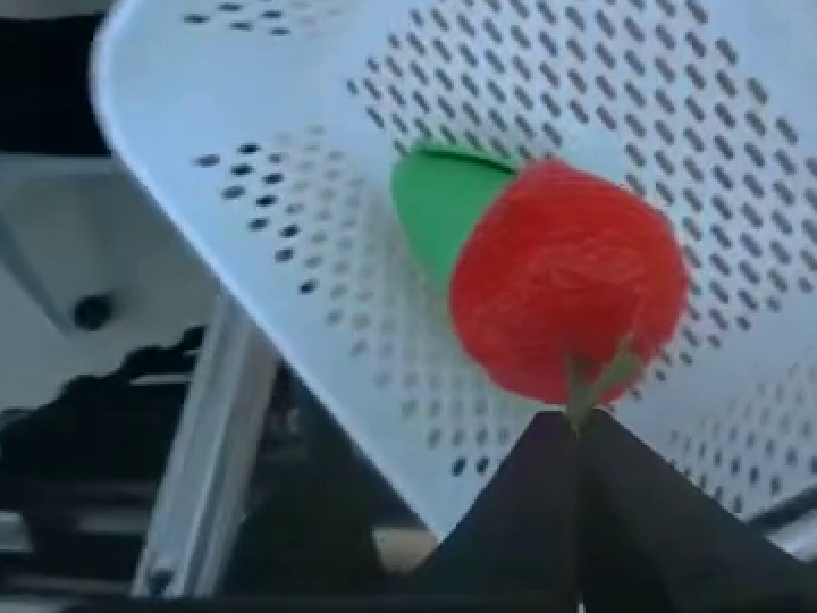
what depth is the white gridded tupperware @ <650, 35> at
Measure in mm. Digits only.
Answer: 213
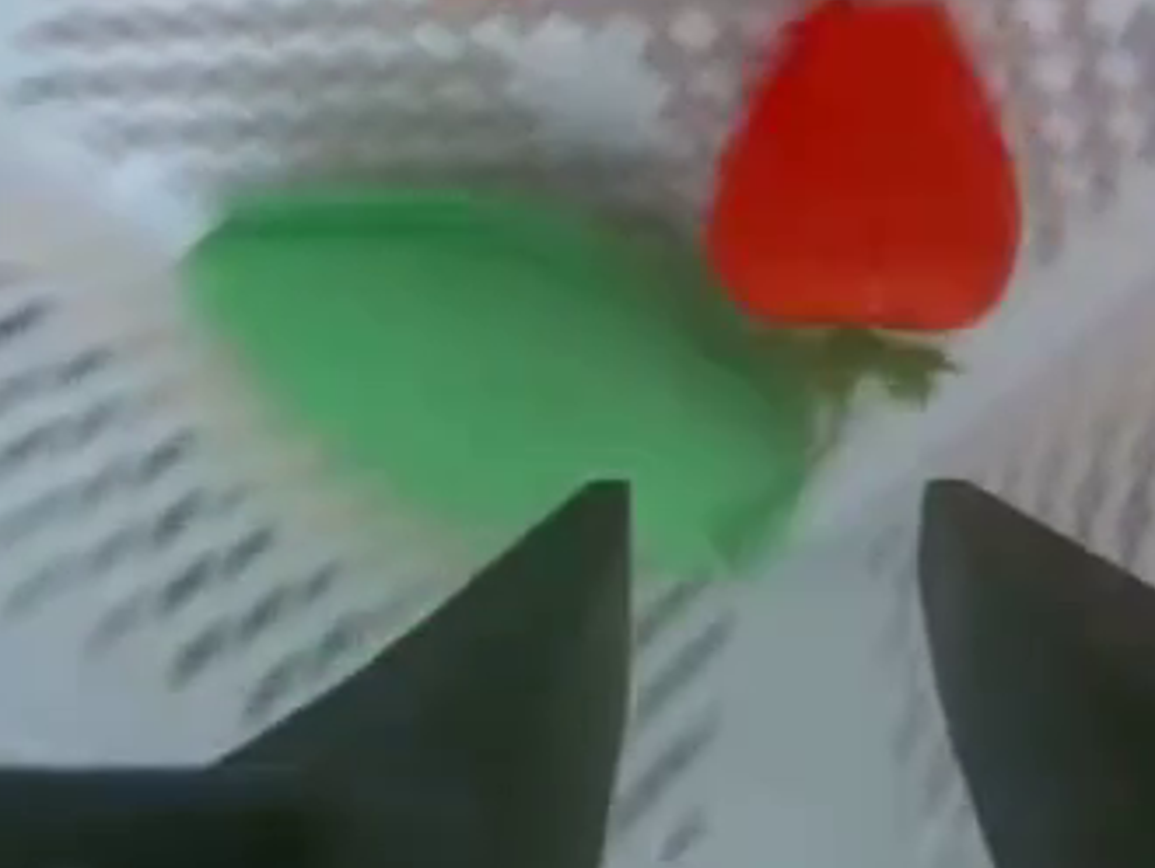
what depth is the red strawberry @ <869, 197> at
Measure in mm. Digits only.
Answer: 136
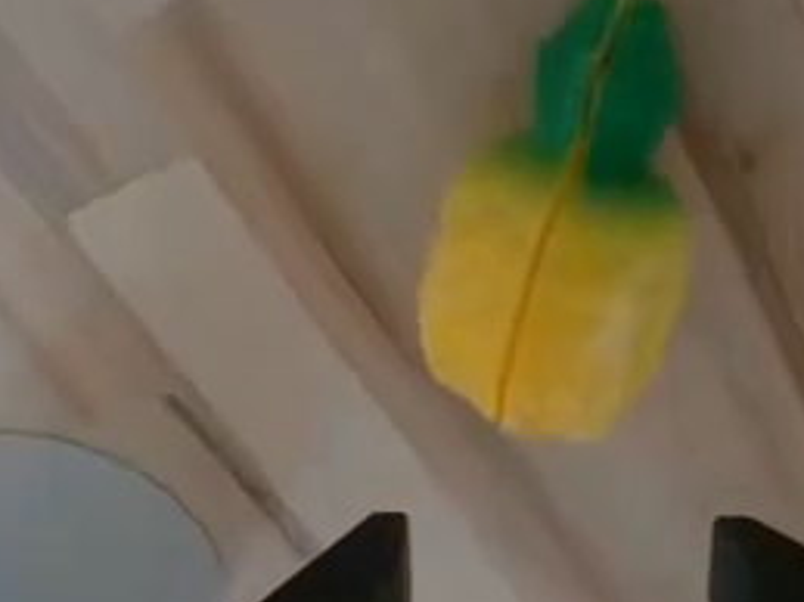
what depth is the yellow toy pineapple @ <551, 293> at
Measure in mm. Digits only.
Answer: 171
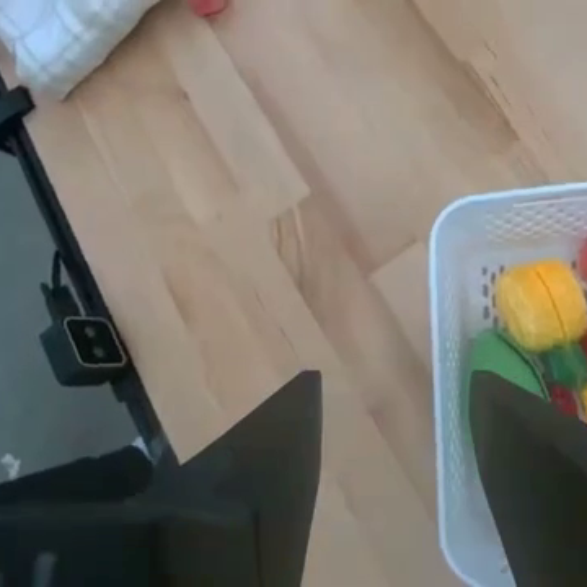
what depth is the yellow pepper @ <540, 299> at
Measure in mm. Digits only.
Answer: 295
